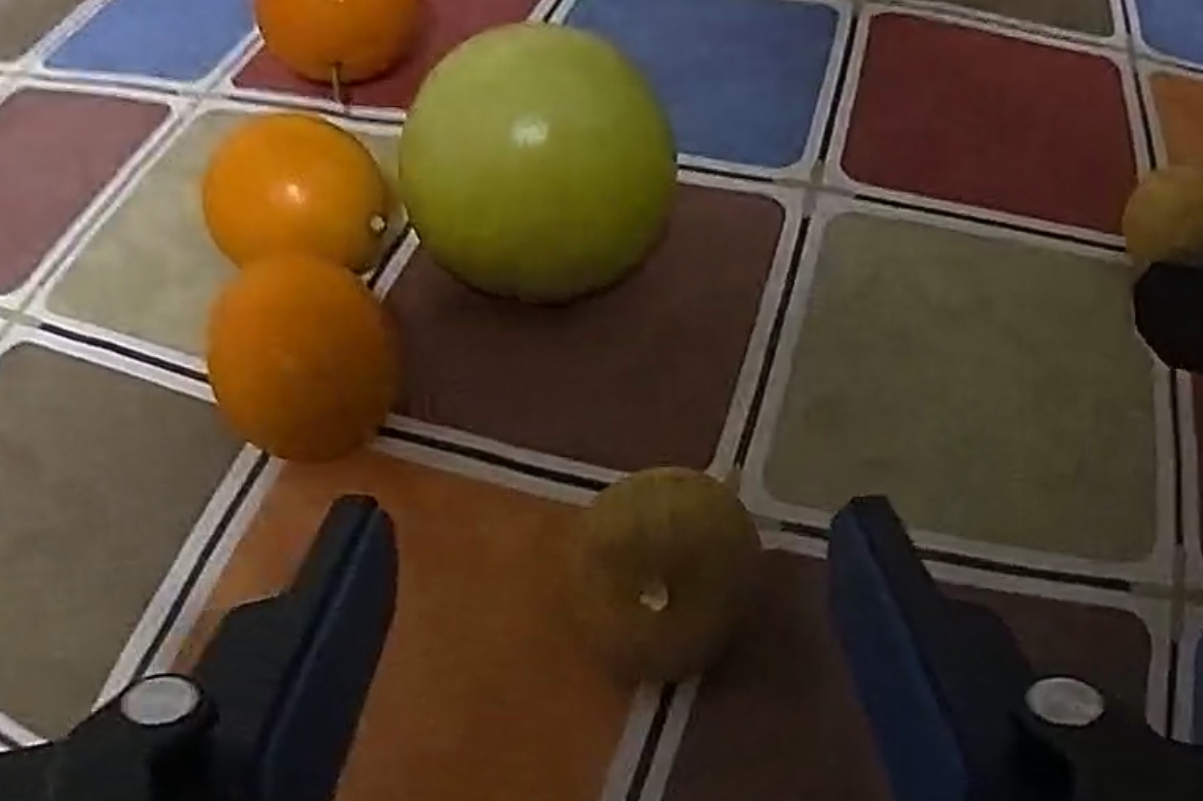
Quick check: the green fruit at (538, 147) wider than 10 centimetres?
no
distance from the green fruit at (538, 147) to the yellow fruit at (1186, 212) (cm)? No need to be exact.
12
